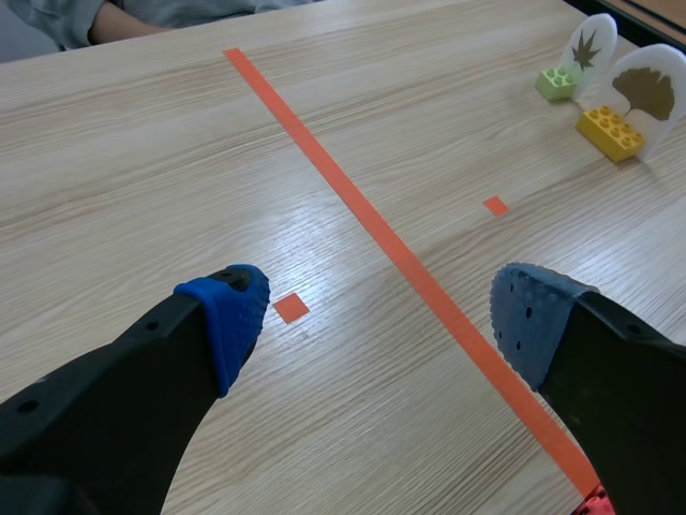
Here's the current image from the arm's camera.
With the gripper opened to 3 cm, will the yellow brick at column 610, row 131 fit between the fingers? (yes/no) no
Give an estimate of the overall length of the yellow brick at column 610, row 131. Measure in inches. 2.6 in
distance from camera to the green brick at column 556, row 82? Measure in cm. 45.4 cm
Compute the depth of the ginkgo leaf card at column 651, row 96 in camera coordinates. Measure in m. 0.396 m
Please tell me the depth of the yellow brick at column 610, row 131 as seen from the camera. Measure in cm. 42.4 cm
